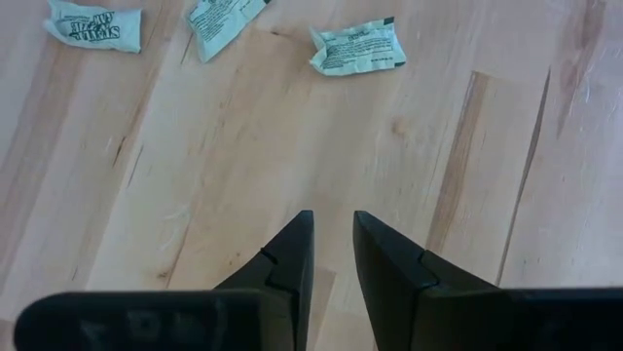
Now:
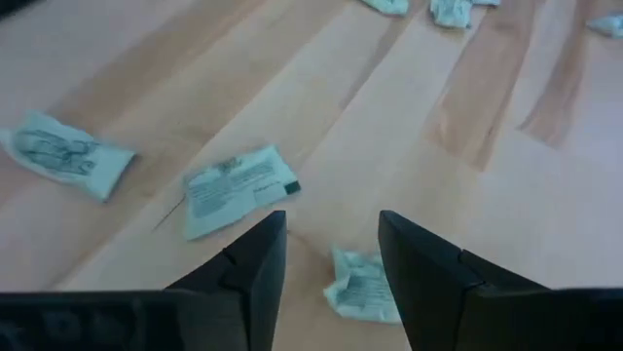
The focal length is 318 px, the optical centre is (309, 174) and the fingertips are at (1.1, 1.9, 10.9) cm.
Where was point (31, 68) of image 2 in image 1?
out of view
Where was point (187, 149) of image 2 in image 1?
out of view
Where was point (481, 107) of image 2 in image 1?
out of view
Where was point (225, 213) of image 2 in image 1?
[224, 33]
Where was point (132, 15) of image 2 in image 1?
out of view
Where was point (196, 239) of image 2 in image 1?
[209, 61]
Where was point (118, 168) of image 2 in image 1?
[136, 24]
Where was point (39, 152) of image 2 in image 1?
[78, 32]
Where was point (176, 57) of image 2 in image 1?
out of view
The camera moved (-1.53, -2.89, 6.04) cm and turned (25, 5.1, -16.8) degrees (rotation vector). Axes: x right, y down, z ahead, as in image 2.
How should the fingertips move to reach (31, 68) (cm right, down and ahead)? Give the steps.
Same point in image 1: out of view, so can't triangulate
Depth: about 16.3 cm
Right of the camera: about -14.4 cm
Down from the camera: about -5.5 cm
Offset = (right, down, depth) - fingertips = (-14.4, -5.5, 16.3) - (1.1, 1.9, 10.9) = (-15.5, -7.4, 5.4) cm
Would closing now pinch that exact spot? no
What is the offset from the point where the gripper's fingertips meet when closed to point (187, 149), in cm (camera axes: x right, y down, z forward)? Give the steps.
Same point in image 1: out of view, so can't triangulate
Depth: about 15.7 cm
Right of the camera = (x - centre x) * depth / focal length = (187 - 309) * 15.7 / 318 = -6.0 cm
Down from the camera = (y - centre y) * depth / focal length = (149 - 174) * 15.7 / 318 = -1.2 cm
Offset = (right, down, depth) - fingertips = (-6.0, -1.2, 15.7) - (1.1, 1.9, 10.9) = (-7.1, -3.1, 4.8) cm
Would closing now pinch that exact spot? no
